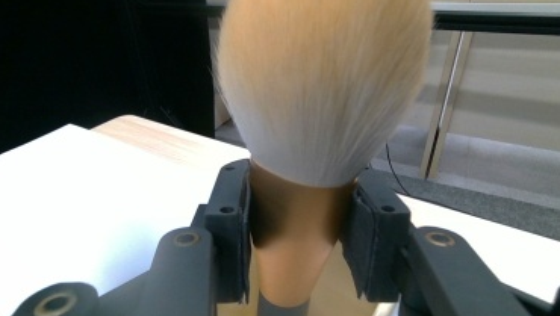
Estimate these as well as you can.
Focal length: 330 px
How far is the spot at pixel (17, 121) beyond the spot at pixel (347, 227) as seen from the camera? Give it in inches. A rough figure will do.
Answer: 40
What distance is the spot at pixel (528, 260) from the camera at? Give it in inches. A rough figure will do.
Answer: 11
What is the direct line distance between the spot at pixel (524, 209) and the spot at pixel (347, 227)? Give it in inches. A rough figure will do.
Answer: 60
If I'm looking through this camera, how far away is the spot at pixel (524, 209)? Give it in inches. A rough figure will do.
Answer: 51
Is the distance from the camera to the spot at pixel (100, 61) smaller than the distance from the camera to the spot at pixel (129, 260)?
Answer: no
